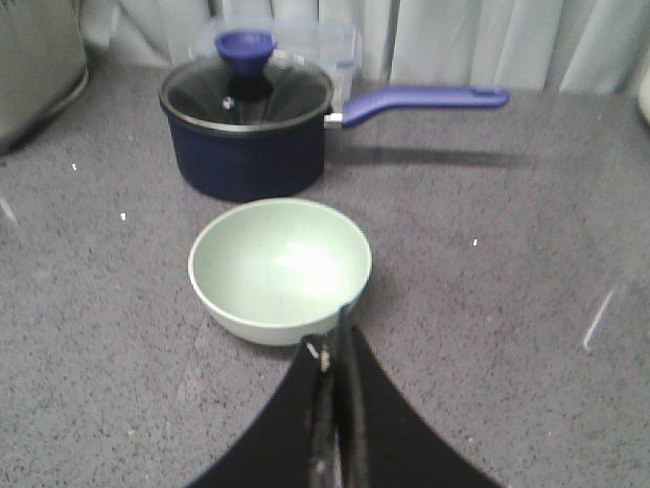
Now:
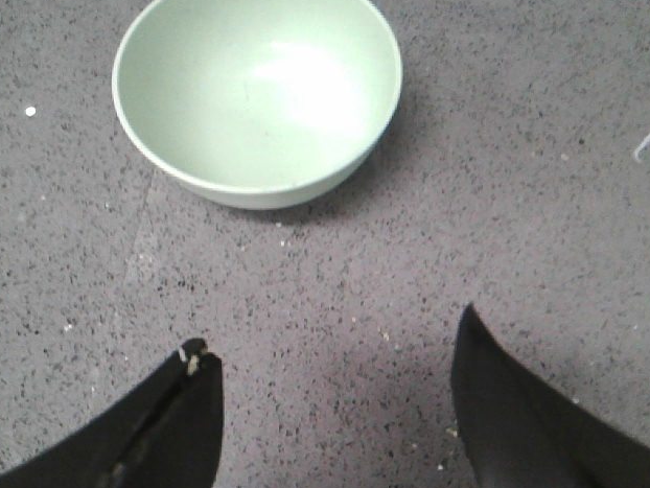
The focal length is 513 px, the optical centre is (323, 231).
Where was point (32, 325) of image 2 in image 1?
[105, 430]
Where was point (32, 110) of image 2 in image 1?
[118, 286]
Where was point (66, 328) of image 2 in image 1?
[130, 432]
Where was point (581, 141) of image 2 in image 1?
[500, 309]
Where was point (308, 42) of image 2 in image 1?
[311, 243]
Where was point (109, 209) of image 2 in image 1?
[167, 350]
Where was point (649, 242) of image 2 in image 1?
[554, 376]
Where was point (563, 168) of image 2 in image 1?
[489, 326]
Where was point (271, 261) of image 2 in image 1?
hidden
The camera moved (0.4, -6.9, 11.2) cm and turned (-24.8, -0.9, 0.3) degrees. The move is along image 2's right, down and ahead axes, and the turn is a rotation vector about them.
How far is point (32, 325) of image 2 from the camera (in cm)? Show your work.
Match in image 1: (105, 430)
Lens distortion: small
Corrected for the turn = (105, 430) rotated by (24.8, 0.9, -0.3) degrees = (129, 199)
Parallax in y = 199 - 325 = -126 px
Pixels from centre = 199 - 231 = -32 px
Depth = (focal length × move down - pixels from centre × move ahead) / parallax = (513 × (-6.9) - (-32) × 11.2) / (-126) = (-3539.7 - (-358.4)) / (-126) = -3181.3 / (-126) = 25.2 cm
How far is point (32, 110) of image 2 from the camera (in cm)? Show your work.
Match in image 1: (118, 286)
Lens distortion: small
Corrected for the turn = (118, 286) rotated by (24.8, 0.9, -0.3) degrees = (117, 59)
Parallax in x = 117 - 32 = 85 px
Pixels from centre = 117 - 323 = -206 px
Depth = (focal length × move right - pixels from centre × move ahead) / parallax = (513 × 0.4 - (-206) × 11.2) / 85 = (205.2 - (-2307.2)) / 85 = 2512.4 / 85 = 29.6 cm
